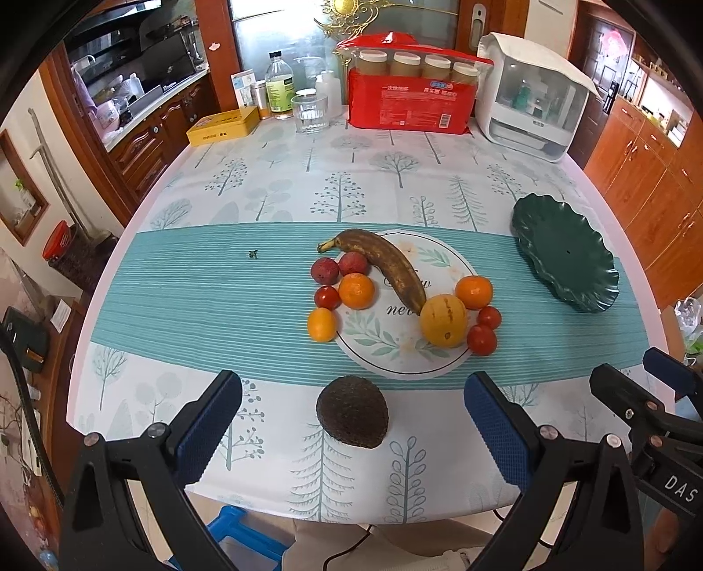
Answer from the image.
Point to the round white leaf-print mat.
(x=398, y=347)
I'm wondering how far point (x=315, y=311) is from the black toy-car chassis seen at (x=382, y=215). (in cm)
I'd need a view that shows the black toy-car chassis, and this one doesn't.
